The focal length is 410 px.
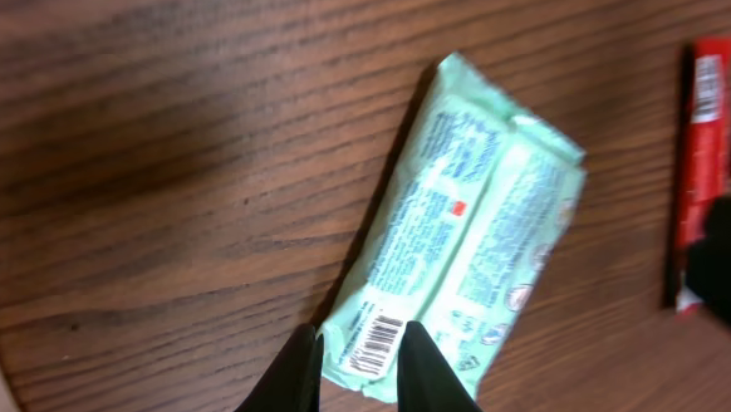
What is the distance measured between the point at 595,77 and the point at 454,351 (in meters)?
0.143

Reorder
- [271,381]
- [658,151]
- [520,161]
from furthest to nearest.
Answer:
[658,151] → [520,161] → [271,381]

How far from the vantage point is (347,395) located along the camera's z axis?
0.170m

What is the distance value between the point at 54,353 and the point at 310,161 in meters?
0.102

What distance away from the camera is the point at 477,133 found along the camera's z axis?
0.470ft

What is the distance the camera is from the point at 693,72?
0.209 m

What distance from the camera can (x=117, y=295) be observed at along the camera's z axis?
5.08 inches

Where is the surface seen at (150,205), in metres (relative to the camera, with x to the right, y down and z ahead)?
(-0.069, 0.000, 0.128)

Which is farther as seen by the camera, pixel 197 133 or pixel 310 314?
pixel 310 314

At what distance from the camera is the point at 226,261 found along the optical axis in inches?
5.55

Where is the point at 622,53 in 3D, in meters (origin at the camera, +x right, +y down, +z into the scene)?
(0.124, -0.074, 0.198)

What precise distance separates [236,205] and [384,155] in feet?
0.191

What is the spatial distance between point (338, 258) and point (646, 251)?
18.3 cm

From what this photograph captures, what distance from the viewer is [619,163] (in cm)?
21.0

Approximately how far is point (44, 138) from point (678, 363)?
0.350 metres

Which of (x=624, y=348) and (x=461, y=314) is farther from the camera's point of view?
(x=624, y=348)

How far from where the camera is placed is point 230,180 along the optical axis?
0.450 ft

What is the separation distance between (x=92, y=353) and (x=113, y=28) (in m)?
0.102

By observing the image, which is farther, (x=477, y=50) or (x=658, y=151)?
(x=658, y=151)

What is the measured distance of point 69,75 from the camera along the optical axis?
114 millimetres

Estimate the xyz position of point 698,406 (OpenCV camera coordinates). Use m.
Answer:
(0.226, 0.136, 0.283)

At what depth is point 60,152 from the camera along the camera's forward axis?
4.57 inches

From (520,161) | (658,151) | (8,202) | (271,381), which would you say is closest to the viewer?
(271,381)
